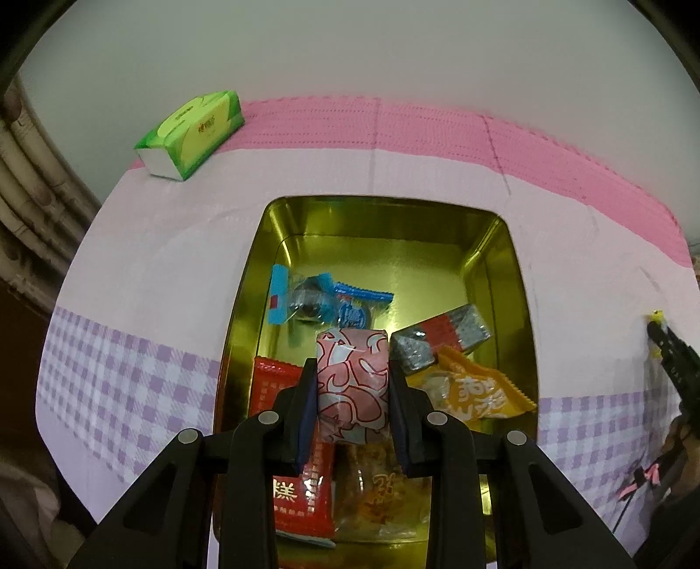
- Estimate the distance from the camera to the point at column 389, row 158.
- Around 10.4 inches
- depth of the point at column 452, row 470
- Around 2.1 inches
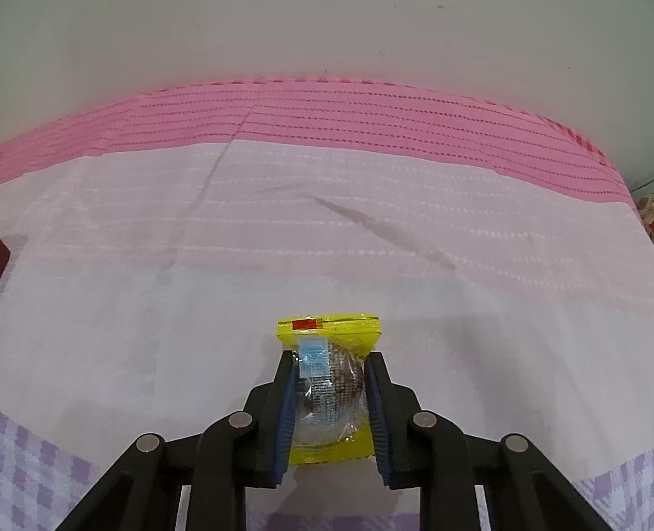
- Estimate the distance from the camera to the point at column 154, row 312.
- Around 5.5 inches
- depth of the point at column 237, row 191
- Around 7.7 inches
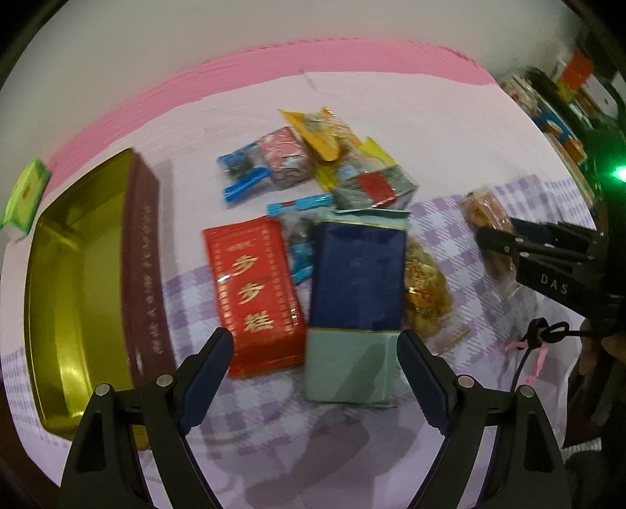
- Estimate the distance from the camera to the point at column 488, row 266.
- Around 6.5 inches
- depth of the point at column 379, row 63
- Around 10.8 inches
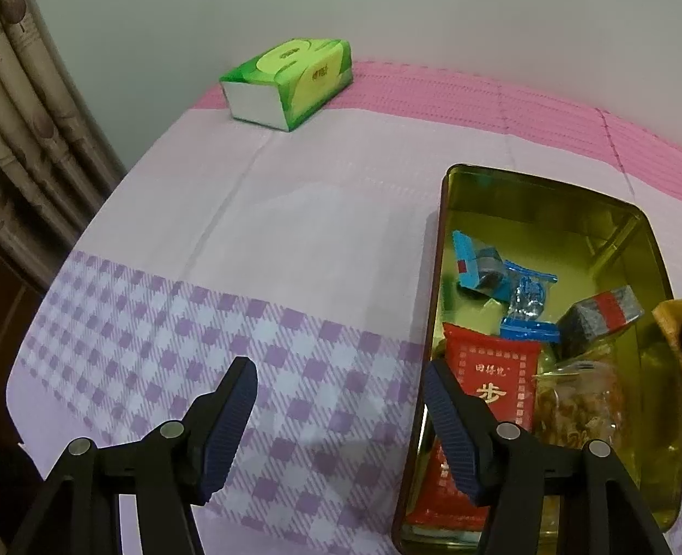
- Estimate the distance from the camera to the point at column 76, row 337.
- Around 8.9 inches
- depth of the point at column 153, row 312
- Around 9.1 inches
